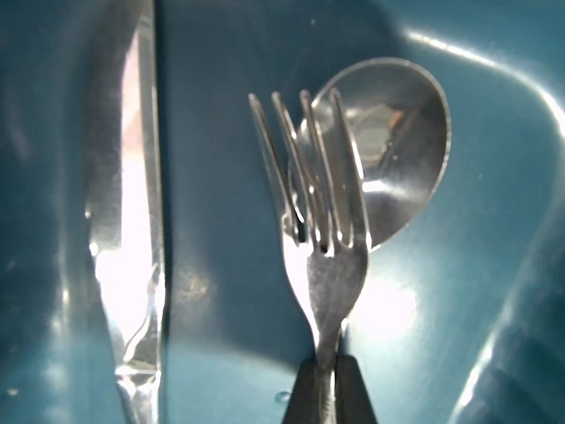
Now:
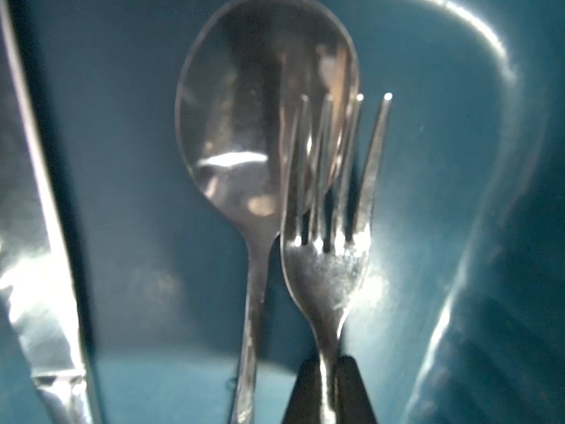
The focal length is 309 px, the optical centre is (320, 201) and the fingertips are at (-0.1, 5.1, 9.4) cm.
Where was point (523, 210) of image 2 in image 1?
out of view
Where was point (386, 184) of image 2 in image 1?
[442, 223]
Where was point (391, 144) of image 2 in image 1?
[450, 188]
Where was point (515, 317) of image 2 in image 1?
[560, 361]
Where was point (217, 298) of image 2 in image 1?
[279, 314]
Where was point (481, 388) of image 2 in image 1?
out of view
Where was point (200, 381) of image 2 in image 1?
[253, 391]
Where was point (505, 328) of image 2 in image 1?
[549, 370]
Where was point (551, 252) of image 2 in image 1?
out of view
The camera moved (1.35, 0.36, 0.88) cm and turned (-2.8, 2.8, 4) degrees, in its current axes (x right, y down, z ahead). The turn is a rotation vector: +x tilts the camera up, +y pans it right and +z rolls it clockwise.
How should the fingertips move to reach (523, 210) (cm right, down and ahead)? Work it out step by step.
In image 1: out of view, so can't triangulate
Depth ≈ 8.3 cm
Right of the camera = (x - centre x) * depth / focal length = (523 - 320) * 8.3 / 309 = 5.5 cm
Down from the camera = (y - centre y) * depth / focal length = (210 - 201) * 8.3 / 309 = 0.2 cm
From the fingertips = (right, down, depth) - fingertips = (5.5, 0.2, 8.3) - (-0.1, 5.1, 9.4) = (5.6, -4.9, -1.1) cm
Between the fingers? no
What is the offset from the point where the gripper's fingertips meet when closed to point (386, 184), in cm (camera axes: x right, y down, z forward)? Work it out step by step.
In image 1: (442, 223)
Lens distortion: small
With the camera's turn undone = (442, 223) rotated by (2.8, -2.8, -4) degrees = (425, 200)
Disparity in x = 425 - 386 = 39 px
Pixels from centre = 425 - 320 = 105 px
Depth = (focal length * move right - pixels from centre * move ahead) / disparity = (309 * 1.35 - 105 * 0.88) / 39 = (417.15 - 92.4) / 39 = 324.75 / 39 = 8.3 cm
Right of the camera = (x - centre x) * depth / focal length = (386 - 320) * 8.3 / 309 = 1.8 cm
Down from the camera = (y - centre y) * depth / focal length = (184 - 201) * 8.3 / 309 = -0.5 cm
From the fingertips = (right, down, depth) - fingertips = (1.8, -0.5, 8.3) - (-0.1, 5.1, 9.4) = (1.9, -5.6, -1.1) cm
Between the fingers? no
